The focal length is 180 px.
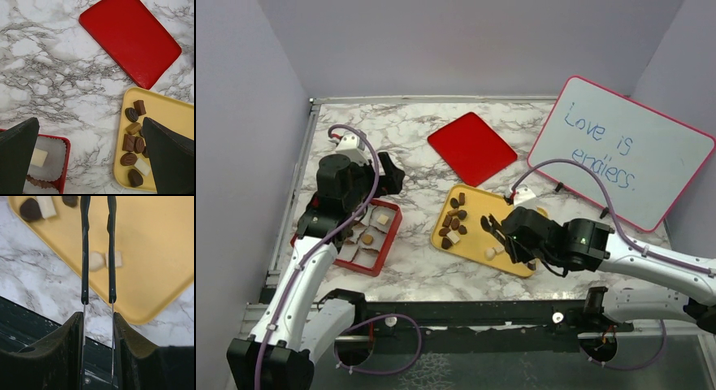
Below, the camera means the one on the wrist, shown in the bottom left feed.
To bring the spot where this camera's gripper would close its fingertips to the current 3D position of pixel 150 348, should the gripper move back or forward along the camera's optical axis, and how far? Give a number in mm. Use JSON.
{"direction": "back", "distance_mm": 78}

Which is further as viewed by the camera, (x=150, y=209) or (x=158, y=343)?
(x=158, y=343)

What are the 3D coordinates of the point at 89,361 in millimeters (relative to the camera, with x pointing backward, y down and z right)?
(-322, 126, -14)

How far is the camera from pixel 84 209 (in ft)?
0.50

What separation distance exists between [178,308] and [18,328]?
287mm

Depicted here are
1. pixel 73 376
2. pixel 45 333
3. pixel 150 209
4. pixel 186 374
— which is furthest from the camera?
pixel 45 333

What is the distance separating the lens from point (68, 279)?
0.989 ft

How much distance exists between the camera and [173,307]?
288 millimetres

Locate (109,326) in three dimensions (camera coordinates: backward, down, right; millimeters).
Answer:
(-307, 59, 22)

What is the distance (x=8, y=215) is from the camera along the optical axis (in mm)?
296

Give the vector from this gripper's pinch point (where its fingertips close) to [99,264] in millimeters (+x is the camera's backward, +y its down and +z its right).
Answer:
(-131, -66, 2)

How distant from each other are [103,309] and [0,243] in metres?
0.21

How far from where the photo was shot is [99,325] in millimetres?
309

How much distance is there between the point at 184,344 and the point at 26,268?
0.997 feet

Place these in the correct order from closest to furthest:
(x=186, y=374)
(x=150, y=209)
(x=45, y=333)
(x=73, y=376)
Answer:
(x=186, y=374), (x=73, y=376), (x=150, y=209), (x=45, y=333)

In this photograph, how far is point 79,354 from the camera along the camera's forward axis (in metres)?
0.11

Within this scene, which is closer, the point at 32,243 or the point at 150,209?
the point at 150,209

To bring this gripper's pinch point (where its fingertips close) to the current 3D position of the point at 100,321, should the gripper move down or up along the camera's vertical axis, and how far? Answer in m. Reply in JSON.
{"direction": "down", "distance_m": 0.030}

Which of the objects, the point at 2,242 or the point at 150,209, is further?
the point at 2,242

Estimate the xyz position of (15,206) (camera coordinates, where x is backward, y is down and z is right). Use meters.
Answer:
(-0.285, -0.139, -0.130)

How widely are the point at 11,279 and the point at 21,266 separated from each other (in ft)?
0.10

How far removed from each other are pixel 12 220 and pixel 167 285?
278mm

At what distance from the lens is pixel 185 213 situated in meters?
0.26

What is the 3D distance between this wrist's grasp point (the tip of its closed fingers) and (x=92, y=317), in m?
0.16

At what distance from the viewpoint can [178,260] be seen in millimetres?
271

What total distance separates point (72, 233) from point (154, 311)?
7.31 inches

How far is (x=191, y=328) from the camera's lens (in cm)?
29.0
